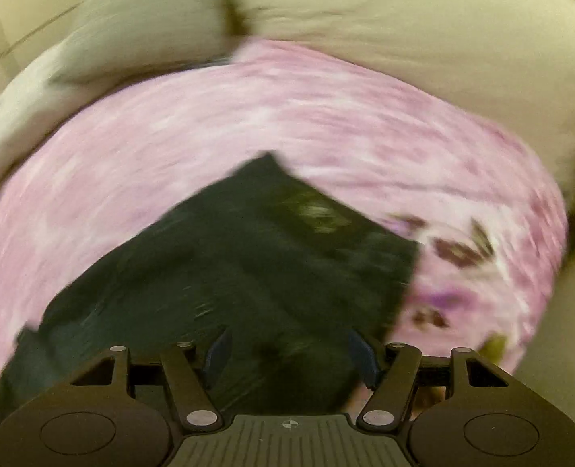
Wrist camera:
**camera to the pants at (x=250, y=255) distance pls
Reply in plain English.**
It's 24.8cm away.

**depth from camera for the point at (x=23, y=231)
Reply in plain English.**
Roughly 33.4cm from the viewpoint.

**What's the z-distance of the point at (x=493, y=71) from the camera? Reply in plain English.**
That's 33.5cm.

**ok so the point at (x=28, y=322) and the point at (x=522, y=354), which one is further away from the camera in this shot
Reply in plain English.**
It's the point at (x=28, y=322).

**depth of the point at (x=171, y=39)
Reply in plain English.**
About 49.1cm.

